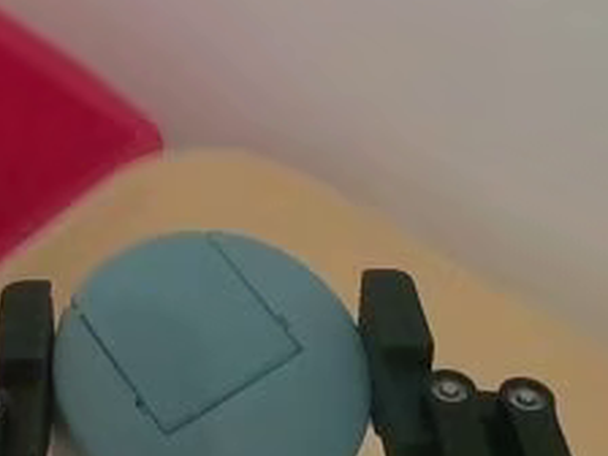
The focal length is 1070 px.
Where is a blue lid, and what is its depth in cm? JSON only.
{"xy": [207, 359], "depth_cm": 15.7}
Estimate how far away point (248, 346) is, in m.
0.16
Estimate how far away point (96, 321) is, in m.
0.16
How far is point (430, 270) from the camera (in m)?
0.36
